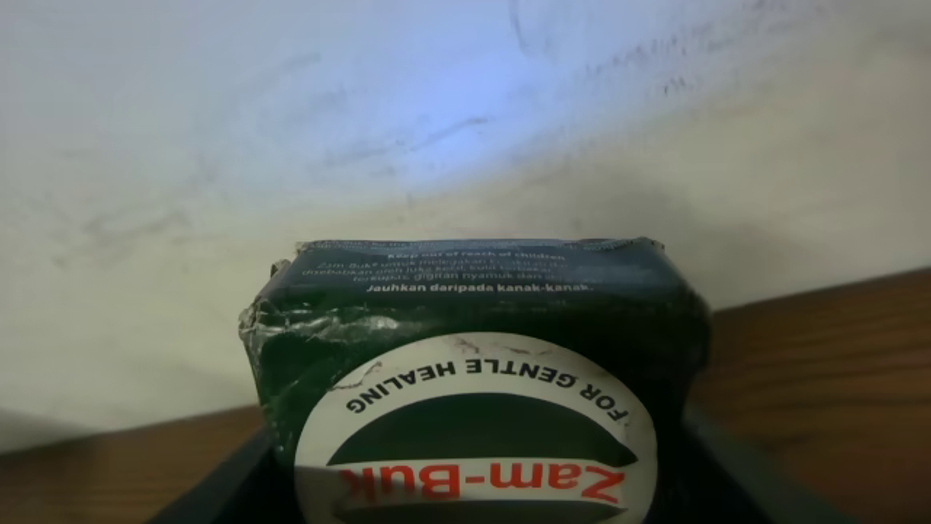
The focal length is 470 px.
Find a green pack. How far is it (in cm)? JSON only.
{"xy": [476, 366], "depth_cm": 6.2}
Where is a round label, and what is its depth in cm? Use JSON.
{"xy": [480, 428], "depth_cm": 6.4}
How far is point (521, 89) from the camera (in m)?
0.153
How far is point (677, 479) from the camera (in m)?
0.064
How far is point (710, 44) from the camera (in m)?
0.141
